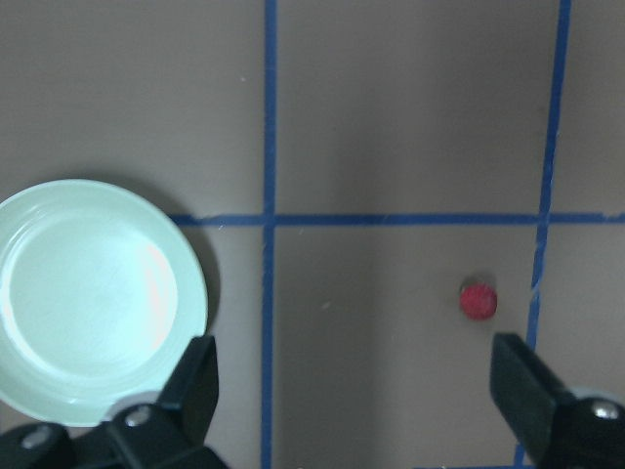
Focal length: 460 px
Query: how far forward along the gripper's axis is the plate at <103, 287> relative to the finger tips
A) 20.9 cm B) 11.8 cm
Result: A) 20.9 cm
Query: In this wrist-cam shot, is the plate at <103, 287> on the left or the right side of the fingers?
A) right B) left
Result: B) left
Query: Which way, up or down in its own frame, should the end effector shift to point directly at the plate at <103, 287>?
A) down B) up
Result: A) down
